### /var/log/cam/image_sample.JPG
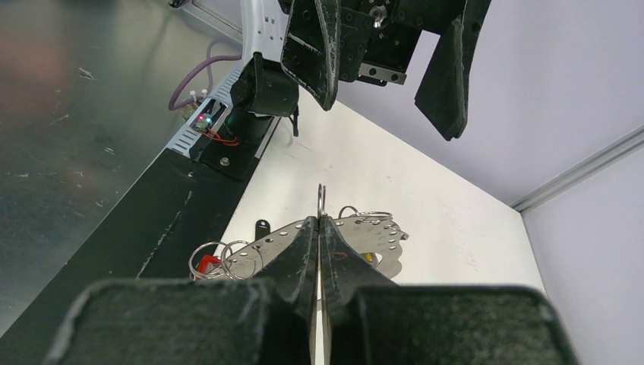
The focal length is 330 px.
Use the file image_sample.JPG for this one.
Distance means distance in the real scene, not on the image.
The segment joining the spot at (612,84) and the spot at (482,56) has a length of 10.5 inches.
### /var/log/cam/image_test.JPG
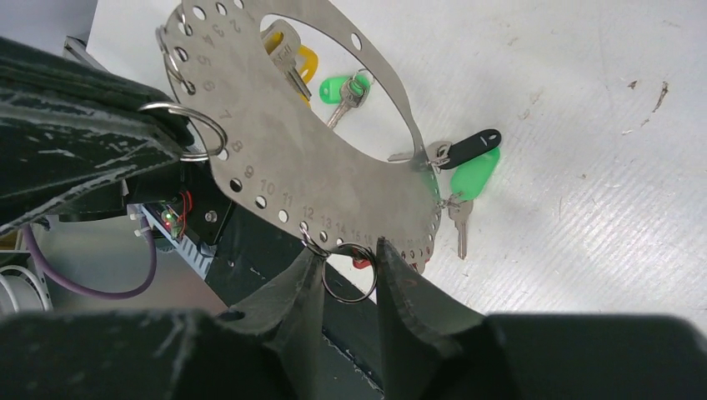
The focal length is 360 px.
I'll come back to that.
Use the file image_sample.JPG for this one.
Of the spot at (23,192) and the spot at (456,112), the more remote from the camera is the spot at (23,192).
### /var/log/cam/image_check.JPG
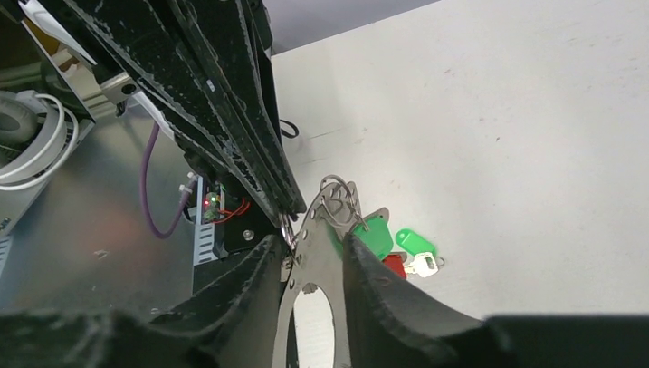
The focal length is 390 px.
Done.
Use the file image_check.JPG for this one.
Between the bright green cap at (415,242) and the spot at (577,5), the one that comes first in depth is the bright green cap at (415,242).
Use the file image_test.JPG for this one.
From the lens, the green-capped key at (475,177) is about 10.4 inches away.
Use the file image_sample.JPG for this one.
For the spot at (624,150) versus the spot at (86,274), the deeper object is the spot at (624,150).
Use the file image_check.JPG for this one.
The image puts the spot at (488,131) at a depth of 18.9 inches.
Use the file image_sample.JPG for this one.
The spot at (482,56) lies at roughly 26.9 inches from the camera.
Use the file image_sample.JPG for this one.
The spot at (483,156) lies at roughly 33.6 inches from the camera.
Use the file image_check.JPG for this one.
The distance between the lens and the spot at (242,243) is 19.0 inches.
